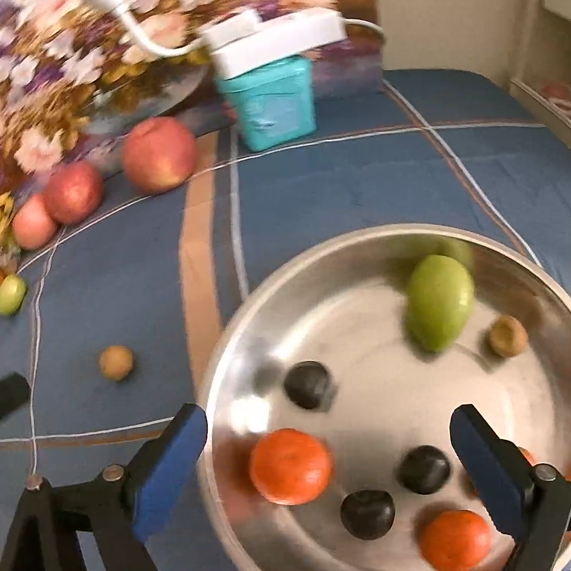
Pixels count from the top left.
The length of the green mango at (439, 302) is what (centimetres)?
Probably 5.3 cm.

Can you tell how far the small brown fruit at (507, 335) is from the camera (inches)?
Somewhere near 6.1 in.

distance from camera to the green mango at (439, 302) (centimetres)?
Roughly 15.8 cm.

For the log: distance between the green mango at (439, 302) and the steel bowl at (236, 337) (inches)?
Roughly 4.3 in in a straight line.

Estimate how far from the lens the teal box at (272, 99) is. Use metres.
0.222 m.

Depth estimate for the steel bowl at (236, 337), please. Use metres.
Close to 0.159 m.

